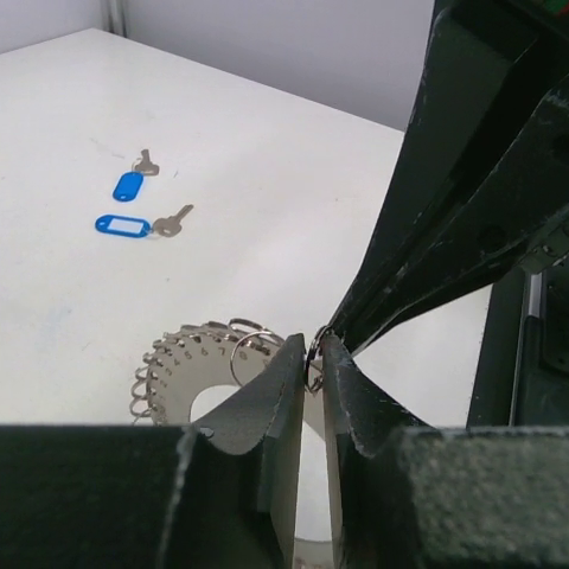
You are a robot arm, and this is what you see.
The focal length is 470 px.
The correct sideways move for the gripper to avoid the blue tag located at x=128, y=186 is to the right.
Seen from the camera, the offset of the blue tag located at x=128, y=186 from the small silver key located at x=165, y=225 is 1.9 in left, 1.7 in up and 1.3 in forward.
